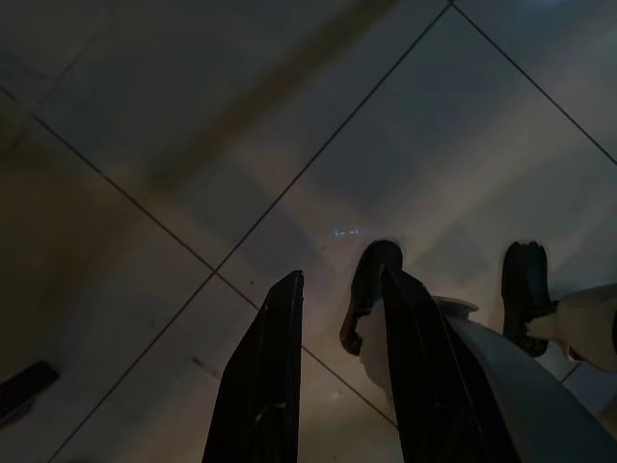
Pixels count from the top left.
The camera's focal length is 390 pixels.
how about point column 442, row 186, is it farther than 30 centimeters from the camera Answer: Yes.
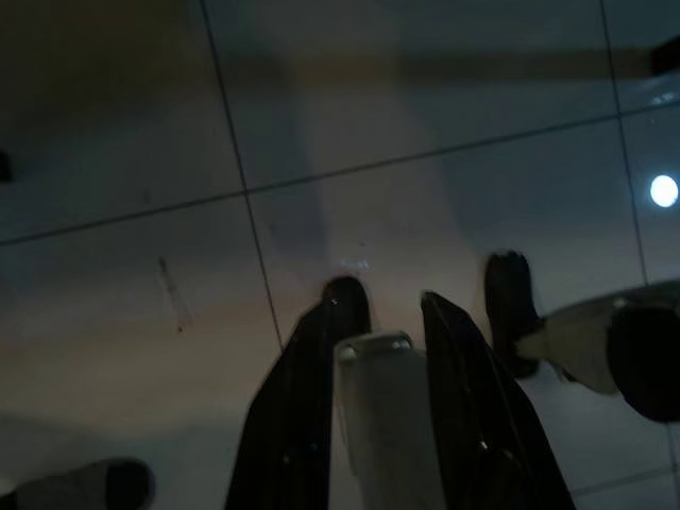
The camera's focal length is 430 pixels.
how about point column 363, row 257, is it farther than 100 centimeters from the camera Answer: No.
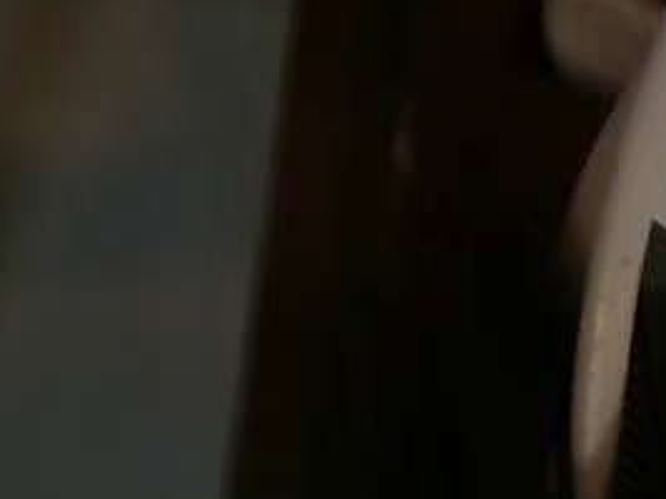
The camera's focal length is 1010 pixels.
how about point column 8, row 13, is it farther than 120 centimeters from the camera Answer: No.
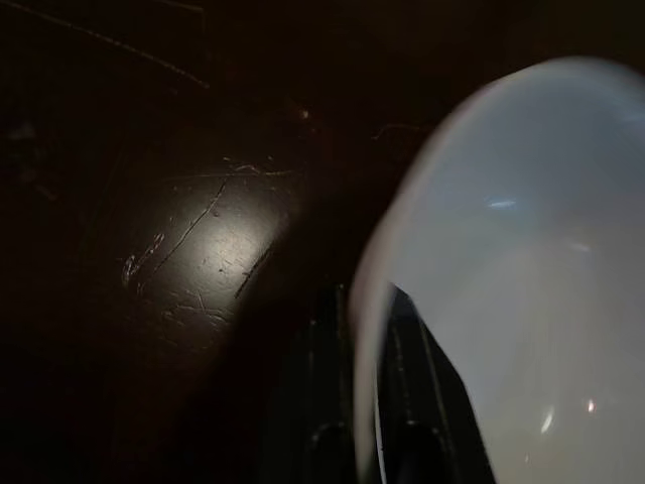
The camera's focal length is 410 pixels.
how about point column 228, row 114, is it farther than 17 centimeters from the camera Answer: No.
